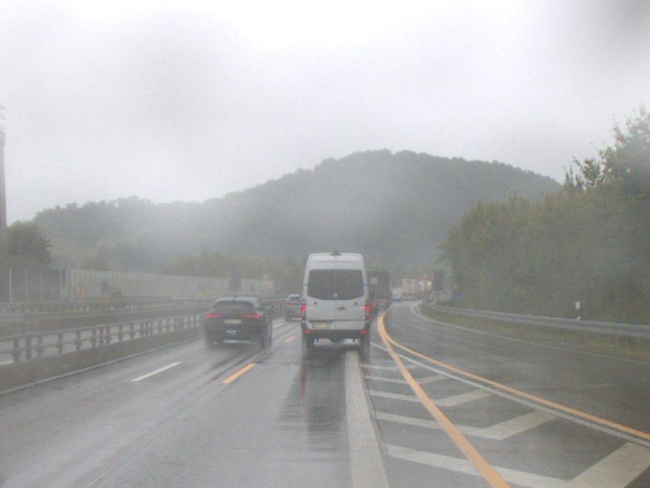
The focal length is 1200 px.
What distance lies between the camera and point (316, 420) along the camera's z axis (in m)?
33.0

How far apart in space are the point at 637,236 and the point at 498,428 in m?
31.6

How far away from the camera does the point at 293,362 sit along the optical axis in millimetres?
33094

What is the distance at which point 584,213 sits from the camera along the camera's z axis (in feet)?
162

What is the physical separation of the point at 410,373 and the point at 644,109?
64.1 ft

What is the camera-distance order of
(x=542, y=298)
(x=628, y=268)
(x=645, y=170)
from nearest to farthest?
(x=645, y=170), (x=628, y=268), (x=542, y=298)

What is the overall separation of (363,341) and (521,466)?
2269 cm

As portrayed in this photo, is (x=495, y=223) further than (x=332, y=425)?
Yes

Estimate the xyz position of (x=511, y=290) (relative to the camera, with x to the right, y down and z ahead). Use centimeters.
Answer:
(1090, 260, 6974)

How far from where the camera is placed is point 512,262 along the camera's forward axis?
6980 cm

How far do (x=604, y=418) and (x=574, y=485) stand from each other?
5838mm

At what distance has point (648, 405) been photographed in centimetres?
2637

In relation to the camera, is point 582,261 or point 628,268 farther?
point 582,261

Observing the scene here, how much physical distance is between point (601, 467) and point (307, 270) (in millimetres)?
22967

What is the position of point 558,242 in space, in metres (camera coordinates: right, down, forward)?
(11.17, -0.08, 57.22)

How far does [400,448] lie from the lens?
1209 centimetres

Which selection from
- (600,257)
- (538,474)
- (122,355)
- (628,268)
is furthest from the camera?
(600,257)

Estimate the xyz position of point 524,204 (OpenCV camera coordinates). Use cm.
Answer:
(1170, -222, 7005)

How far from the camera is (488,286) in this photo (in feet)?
251

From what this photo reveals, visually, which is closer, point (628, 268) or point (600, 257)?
point (628, 268)

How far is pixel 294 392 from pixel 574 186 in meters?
26.2

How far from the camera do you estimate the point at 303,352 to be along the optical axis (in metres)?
33.1

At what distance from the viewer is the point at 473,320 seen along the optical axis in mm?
60344
